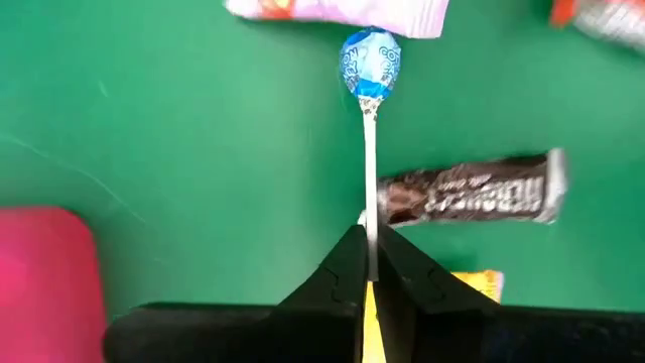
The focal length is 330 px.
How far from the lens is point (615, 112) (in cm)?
13.6

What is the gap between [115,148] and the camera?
14.4 cm

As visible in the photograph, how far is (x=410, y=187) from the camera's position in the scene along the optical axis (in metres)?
0.128

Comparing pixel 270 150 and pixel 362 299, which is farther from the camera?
pixel 270 150

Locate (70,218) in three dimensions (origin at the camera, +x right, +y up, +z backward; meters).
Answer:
(-0.114, -0.015, -0.144)

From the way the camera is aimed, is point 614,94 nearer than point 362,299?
No

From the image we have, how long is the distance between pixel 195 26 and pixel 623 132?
18.7 centimetres

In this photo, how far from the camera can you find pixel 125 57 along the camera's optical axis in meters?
0.138

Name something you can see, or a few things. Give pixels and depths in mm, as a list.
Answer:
- brown chocolate bar [469,190]: 129 mm

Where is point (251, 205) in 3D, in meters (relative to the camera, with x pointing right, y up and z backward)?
(-0.033, -0.009, -0.147)

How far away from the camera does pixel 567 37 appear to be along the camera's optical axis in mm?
132

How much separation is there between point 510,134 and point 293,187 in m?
0.096

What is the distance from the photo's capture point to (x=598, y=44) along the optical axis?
13.2 cm

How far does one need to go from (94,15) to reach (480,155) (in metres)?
0.174

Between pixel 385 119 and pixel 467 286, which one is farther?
pixel 385 119

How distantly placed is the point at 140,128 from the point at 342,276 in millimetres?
121

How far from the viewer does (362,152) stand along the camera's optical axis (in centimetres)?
14.2

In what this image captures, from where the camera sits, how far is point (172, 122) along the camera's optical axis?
14.2 cm
